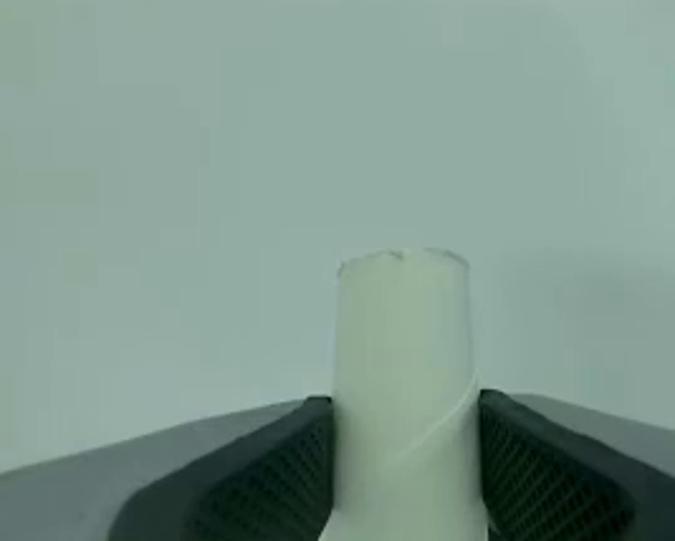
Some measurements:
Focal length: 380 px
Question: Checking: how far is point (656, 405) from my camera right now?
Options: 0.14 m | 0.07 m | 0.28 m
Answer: 0.28 m

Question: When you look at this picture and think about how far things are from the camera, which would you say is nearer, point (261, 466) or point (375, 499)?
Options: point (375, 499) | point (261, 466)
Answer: point (261, 466)

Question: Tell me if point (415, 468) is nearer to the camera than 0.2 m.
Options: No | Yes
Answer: Yes

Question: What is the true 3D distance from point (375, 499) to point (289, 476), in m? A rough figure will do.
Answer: 0.03 m

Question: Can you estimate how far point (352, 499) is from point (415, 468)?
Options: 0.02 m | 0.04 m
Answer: 0.02 m

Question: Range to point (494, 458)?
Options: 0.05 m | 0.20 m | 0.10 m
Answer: 0.10 m

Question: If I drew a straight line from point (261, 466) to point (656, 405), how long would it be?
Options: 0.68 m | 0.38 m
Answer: 0.38 m

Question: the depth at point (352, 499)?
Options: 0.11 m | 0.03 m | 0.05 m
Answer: 0.11 m

